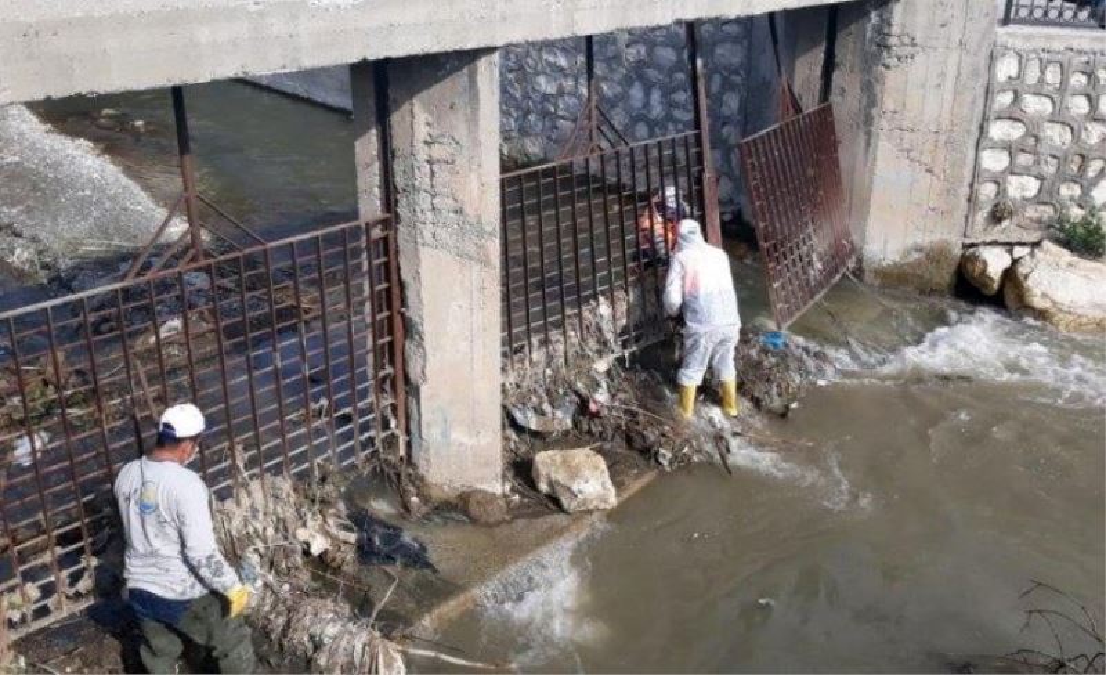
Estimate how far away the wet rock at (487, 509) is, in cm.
648.4
